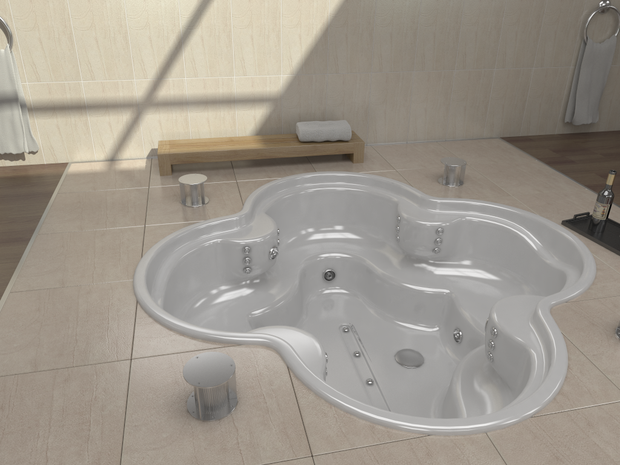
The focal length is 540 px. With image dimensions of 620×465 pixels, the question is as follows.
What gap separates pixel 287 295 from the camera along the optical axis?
9.29ft

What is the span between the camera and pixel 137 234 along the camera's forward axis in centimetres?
256

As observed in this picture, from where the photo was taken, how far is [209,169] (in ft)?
11.0

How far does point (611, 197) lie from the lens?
2.54 meters

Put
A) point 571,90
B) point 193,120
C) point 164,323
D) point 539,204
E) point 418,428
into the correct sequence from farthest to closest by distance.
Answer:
point 571,90 > point 193,120 > point 539,204 > point 164,323 > point 418,428

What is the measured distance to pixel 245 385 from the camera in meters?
1.67

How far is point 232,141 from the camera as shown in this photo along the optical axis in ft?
11.1

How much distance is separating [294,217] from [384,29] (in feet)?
4.49

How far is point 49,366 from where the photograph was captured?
174 cm

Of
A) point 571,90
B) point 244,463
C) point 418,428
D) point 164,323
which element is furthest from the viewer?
point 571,90

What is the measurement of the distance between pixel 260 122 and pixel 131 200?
1075 mm

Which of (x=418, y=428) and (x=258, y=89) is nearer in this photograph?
(x=418, y=428)

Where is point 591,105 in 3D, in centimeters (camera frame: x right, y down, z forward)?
(208, -94, 398)

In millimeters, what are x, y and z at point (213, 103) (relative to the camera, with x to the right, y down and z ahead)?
(-619, -825, 3441)

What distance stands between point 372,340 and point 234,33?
2001 millimetres

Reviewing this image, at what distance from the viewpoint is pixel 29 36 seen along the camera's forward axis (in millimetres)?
3042

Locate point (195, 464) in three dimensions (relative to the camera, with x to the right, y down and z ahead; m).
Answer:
(-0.30, 0.61, 1.41)

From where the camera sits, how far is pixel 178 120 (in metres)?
3.44

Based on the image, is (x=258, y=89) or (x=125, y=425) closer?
(x=125, y=425)

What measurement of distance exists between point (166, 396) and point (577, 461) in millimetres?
1174

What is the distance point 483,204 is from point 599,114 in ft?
6.35

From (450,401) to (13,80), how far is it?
9.45ft

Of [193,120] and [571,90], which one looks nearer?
[193,120]
